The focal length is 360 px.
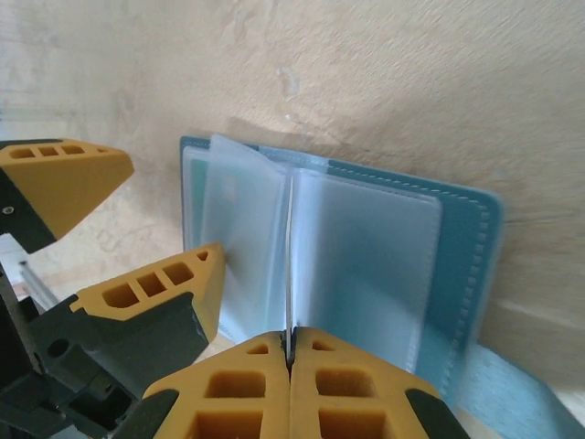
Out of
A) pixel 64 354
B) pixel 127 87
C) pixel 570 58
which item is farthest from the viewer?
pixel 127 87

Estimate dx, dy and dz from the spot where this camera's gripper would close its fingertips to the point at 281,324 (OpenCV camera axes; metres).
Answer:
(-0.005, 0.015, 0.071)

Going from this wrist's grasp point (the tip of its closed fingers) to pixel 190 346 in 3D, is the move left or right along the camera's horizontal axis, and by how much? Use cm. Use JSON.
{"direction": "left", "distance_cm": 4.1}

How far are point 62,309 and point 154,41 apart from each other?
15.4cm

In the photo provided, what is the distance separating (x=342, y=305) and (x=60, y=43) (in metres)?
0.323

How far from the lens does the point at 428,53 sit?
10.4 cm

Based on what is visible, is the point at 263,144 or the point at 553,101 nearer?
the point at 553,101

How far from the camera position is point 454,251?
101mm

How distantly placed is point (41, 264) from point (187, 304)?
491mm

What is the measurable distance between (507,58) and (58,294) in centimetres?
54.2

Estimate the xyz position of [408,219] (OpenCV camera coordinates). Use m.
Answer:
(0.036, 0.001, 0.109)

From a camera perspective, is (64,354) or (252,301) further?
(252,301)

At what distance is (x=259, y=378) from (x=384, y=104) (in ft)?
0.294

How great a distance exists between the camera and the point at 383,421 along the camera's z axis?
2.32 inches

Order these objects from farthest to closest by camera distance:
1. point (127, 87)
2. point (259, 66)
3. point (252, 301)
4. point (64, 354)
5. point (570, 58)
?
point (127, 87) → point (252, 301) → point (259, 66) → point (64, 354) → point (570, 58)

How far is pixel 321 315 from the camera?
0.471 ft

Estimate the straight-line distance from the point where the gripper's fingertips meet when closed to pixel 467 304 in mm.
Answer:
50

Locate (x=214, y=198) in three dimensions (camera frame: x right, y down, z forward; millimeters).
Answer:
(-37, -9, 177)

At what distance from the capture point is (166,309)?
0.414 ft

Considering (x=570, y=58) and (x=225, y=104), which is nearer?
(x=570, y=58)

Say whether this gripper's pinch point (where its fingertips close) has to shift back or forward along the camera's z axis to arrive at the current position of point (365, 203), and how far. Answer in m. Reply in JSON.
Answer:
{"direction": "forward", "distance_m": 0.026}

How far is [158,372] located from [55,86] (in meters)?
0.310

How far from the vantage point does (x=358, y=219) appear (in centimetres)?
12.3

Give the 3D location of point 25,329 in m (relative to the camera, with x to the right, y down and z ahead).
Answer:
(-0.105, 0.044, 0.141)

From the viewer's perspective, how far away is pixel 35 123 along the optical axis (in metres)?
0.394

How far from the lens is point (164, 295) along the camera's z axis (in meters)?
0.131

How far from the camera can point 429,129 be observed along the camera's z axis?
0.353ft
